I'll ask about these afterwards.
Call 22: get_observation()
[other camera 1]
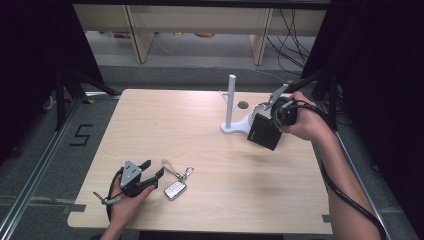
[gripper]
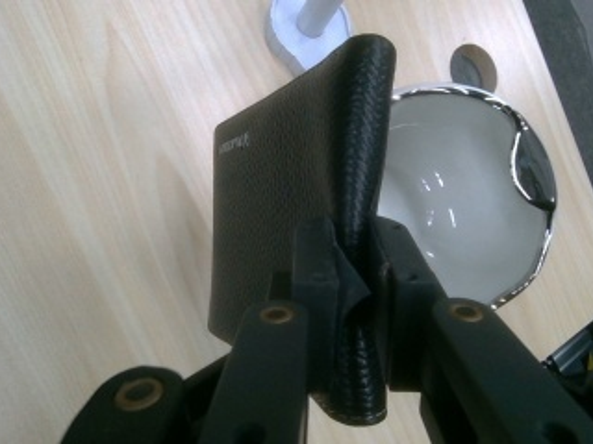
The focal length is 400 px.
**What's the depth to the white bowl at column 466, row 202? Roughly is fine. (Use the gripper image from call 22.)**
It's about 0.25 m away.

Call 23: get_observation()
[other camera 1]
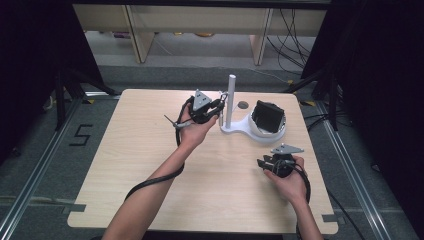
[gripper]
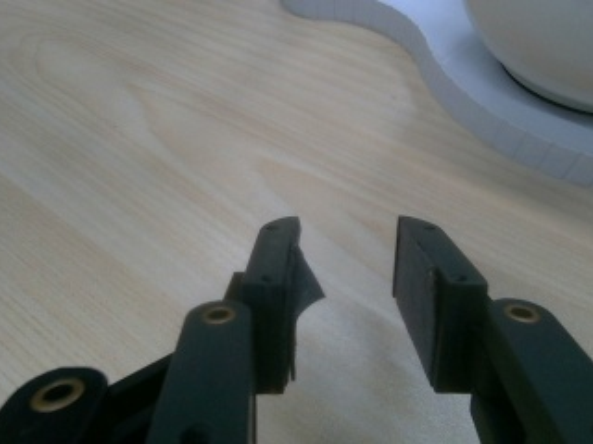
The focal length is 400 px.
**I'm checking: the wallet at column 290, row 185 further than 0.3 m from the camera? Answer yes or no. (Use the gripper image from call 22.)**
no

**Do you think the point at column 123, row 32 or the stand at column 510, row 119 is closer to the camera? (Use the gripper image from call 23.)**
Pretty sure it's the stand at column 510, row 119.

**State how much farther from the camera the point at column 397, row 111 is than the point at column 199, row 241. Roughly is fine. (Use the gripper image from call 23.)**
That's about 0.03 m.

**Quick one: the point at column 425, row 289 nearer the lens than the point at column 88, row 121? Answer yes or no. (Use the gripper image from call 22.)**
yes

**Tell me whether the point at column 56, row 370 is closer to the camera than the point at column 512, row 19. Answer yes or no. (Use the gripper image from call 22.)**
yes

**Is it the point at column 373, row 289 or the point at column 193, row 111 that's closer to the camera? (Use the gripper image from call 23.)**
It looks like the point at column 373, row 289 is nearer.

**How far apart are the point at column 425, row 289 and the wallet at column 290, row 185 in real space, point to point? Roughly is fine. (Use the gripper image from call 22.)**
Roughly 0.07 m.

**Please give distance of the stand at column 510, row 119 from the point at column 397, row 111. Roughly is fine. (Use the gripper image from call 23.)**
About 0.05 m.

